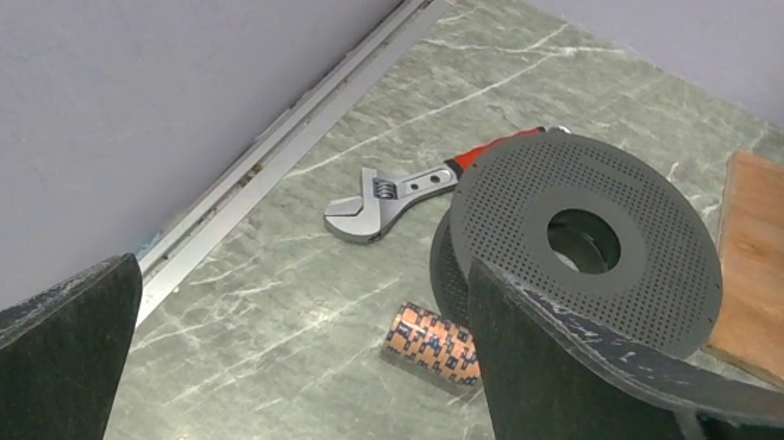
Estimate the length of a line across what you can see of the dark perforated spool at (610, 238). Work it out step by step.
Actual size: about 19.6 cm
Edge pixels: (461, 180), (720, 282)
Apparent size = sqrt((720 - 461)^2 + (282 - 180)^2) = 278 px
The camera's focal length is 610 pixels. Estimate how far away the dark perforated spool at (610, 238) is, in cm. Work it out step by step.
Depth = focal length * actual size / apparent size = 610 * 19.6 / 278 = 43.0 cm
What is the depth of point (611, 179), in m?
0.469
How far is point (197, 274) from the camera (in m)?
0.468
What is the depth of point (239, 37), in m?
0.465
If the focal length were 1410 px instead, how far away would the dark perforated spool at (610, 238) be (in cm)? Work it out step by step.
Depth = focal length * actual size / apparent size = 1410 * 19.6 / 278 = 99.4 cm
